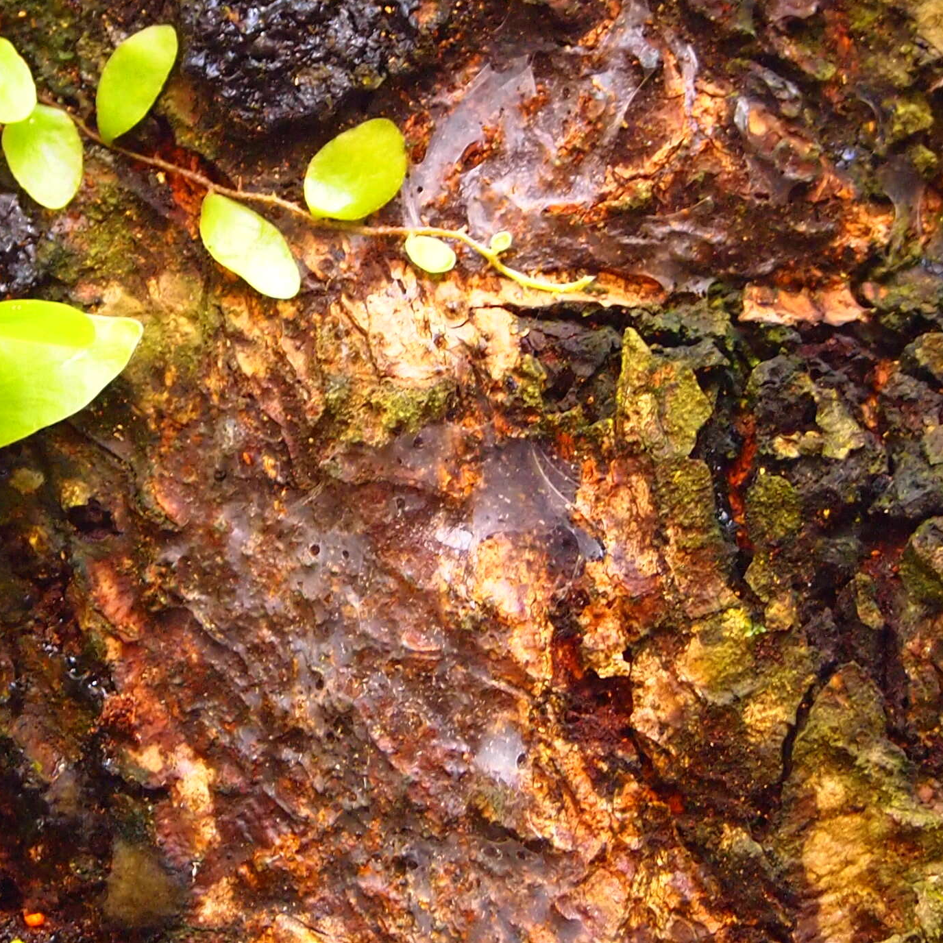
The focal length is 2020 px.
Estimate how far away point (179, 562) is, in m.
0.311
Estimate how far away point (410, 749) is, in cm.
30.5
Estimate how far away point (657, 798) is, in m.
0.304
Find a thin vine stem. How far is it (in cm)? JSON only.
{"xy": [335, 225], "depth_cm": 32.2}
